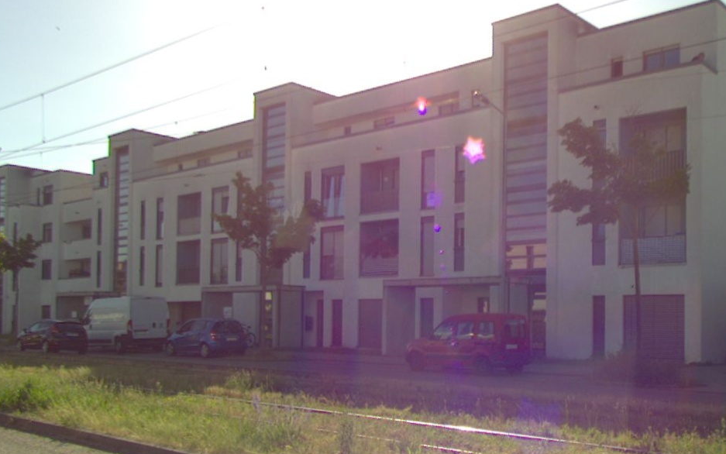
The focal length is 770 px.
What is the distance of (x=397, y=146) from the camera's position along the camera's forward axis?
3492 centimetres

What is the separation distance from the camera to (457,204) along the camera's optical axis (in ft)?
106

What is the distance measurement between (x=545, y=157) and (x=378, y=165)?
929cm

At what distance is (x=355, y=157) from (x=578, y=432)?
2770 centimetres

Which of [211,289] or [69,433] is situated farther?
[211,289]

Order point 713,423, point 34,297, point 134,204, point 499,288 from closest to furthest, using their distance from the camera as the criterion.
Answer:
point 713,423 < point 499,288 < point 134,204 < point 34,297

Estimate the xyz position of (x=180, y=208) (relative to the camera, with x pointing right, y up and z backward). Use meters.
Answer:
(-10.71, 0.99, -47.66)

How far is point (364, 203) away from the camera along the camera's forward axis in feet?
119

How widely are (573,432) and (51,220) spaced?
5884 cm

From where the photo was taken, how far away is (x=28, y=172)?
6542cm

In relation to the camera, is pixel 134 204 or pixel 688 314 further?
pixel 134 204

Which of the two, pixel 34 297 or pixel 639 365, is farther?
pixel 34 297

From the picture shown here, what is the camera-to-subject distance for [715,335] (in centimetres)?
2504

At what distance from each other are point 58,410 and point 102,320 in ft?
88.8

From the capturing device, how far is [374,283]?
35.1 metres

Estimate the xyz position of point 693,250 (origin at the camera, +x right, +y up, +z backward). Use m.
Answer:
(10.96, -0.73, -24.68)

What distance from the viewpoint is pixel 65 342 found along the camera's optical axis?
1274 inches

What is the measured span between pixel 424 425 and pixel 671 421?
3769mm

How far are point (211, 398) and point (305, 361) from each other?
1438 centimetres

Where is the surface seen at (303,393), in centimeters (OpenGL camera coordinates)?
(-113, -314, -1494)

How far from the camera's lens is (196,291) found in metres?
45.2

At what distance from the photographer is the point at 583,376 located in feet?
69.0

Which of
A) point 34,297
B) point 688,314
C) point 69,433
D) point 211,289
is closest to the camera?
point 69,433
